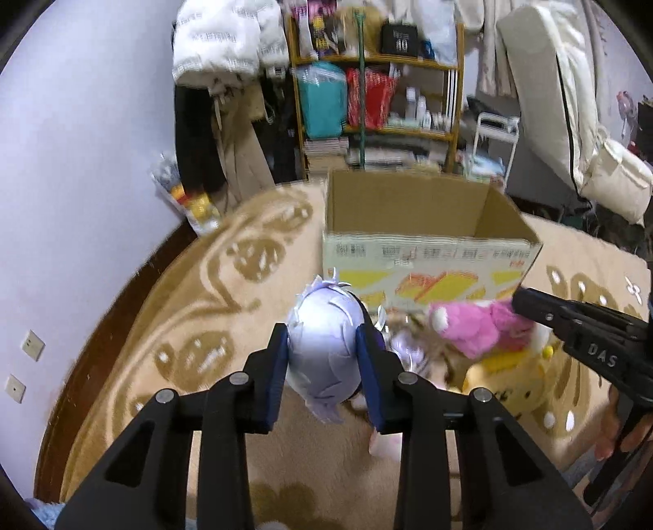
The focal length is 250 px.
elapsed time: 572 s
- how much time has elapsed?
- 572 s
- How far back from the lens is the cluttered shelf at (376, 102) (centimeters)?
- Around 84.4 cm.
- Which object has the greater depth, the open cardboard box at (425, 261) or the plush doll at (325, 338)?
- The open cardboard box is the more distant one.
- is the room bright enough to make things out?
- yes, it's well lit
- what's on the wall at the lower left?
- two small wall plates, probably outlets or switches
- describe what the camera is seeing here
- Black gripper jaws hold a pale lavender toy over a tan patterned blanket, with an open cardboard box, other soft toys and a cluttered shelf behind.
